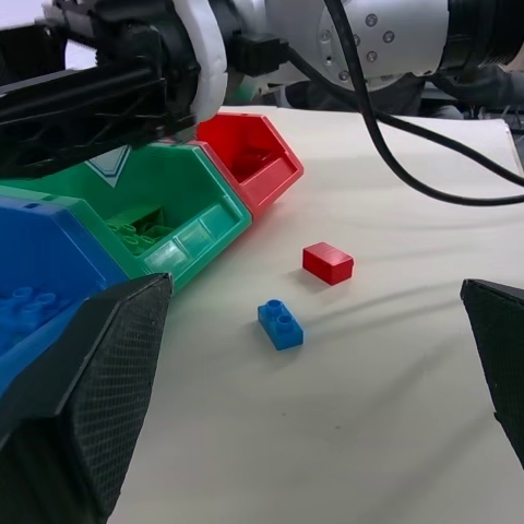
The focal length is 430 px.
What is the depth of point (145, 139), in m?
0.17
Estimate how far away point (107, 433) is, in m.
0.07
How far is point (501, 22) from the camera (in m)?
0.20
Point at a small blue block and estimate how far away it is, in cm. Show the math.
Pixel: (276, 319)
Edges: (266, 302), (293, 346)
Span in the image = sqrt((293 - 266)^2 + (346 - 302)^2) = 52 px
Actual span: about 3.0 cm
Distance = focal length * actual span / span in the image = 430 * 3.0 / 52 = 24.8 cm
